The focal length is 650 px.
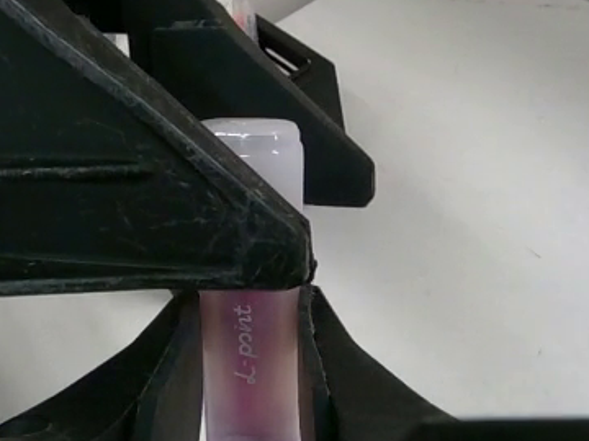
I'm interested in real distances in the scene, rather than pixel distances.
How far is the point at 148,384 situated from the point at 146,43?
13.5 centimetres

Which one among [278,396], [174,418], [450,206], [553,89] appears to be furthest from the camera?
[553,89]

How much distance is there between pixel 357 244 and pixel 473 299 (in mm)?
102

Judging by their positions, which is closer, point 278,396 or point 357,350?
point 357,350

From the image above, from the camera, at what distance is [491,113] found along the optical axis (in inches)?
23.29

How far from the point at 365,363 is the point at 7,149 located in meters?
0.08

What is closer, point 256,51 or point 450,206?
point 256,51

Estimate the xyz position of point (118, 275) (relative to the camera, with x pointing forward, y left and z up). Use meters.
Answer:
(0.128, 0.035, -0.011)

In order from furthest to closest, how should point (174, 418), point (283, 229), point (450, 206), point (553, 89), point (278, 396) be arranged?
point (553, 89), point (450, 206), point (278, 396), point (283, 229), point (174, 418)

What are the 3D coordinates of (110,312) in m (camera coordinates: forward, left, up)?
(0.531, 0.153, -0.077)

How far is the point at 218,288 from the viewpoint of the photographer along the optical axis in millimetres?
128

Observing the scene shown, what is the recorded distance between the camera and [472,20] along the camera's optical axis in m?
0.68

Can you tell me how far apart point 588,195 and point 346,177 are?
0.40 metres

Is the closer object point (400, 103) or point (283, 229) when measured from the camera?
point (283, 229)

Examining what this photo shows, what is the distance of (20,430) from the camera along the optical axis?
0.230ft

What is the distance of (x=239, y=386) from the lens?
14.7 cm

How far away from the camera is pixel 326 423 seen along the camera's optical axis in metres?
0.07

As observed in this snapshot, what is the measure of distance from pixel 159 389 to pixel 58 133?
62 mm

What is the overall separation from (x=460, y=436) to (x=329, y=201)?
15.9cm

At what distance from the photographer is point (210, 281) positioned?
0.13m

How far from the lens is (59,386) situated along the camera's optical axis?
49.9cm

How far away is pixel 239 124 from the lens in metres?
0.14

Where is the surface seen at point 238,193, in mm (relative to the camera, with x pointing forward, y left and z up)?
(121, 11, 5)
